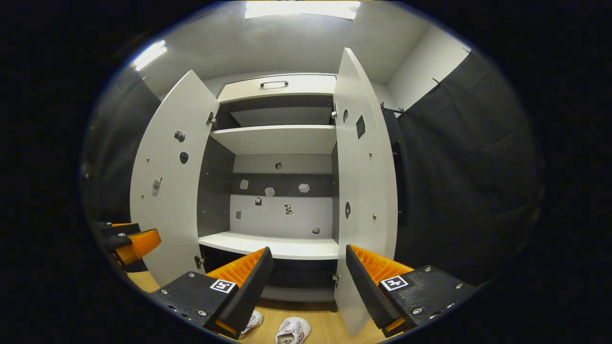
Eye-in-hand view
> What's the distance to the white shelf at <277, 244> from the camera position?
51.0 centimeters.
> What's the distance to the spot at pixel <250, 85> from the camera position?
53.0 centimeters.
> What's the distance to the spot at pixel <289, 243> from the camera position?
53.3 centimeters.
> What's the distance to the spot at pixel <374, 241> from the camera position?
17.1 centimeters.
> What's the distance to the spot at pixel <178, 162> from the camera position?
33.8 centimeters.
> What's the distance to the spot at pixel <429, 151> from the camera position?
73.9 centimeters.
